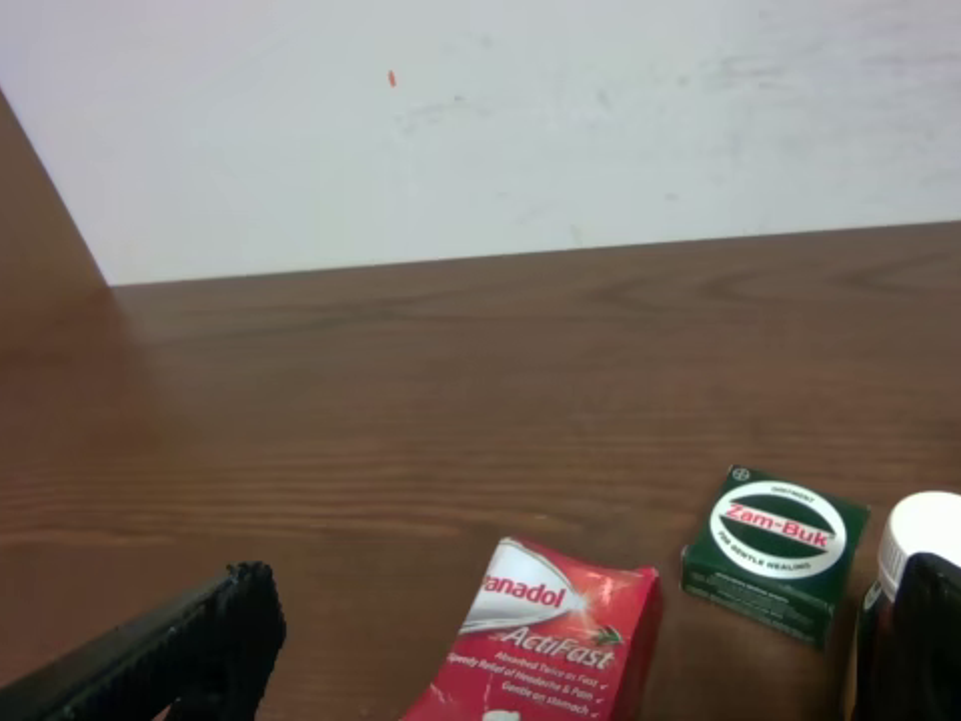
**If the white cap at x=941, y=523 were turned to face the red Panadol packet at x=551, y=651, would it be facing to the right or left in the photo?**
Left.

**Suppose the lens faces south horizontally: is the white cap at x=941, y=523 more to the east or west of the image centre?**
West.

